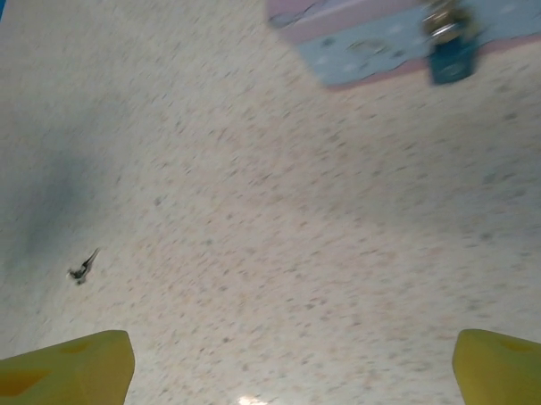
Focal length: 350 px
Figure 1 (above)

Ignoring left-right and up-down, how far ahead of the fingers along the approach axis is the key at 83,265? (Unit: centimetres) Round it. 22 centimetres
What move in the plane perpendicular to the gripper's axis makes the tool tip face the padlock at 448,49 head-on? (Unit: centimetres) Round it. right: 8 centimetres; up: 7 centimetres
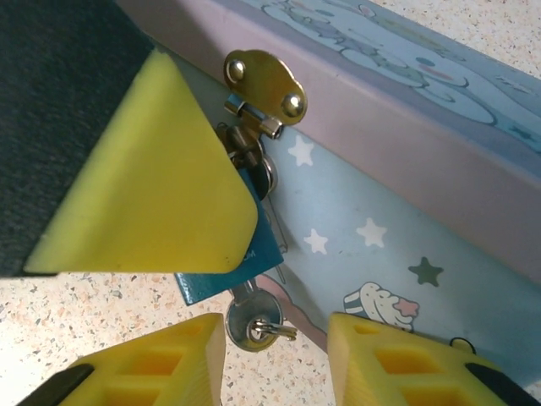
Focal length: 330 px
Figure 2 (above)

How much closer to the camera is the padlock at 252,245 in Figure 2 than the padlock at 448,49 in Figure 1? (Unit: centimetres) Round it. 11 centimetres
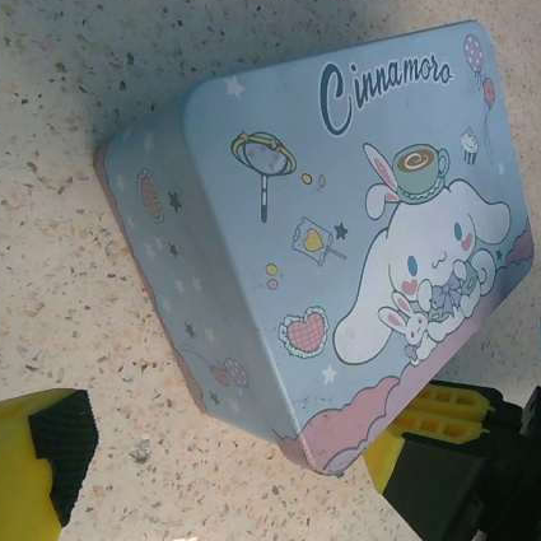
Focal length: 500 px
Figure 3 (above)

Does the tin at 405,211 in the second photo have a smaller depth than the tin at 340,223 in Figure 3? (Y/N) Y
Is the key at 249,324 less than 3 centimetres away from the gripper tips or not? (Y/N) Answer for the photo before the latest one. Y
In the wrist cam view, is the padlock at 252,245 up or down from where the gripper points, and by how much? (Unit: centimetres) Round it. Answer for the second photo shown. up: 3 centimetres
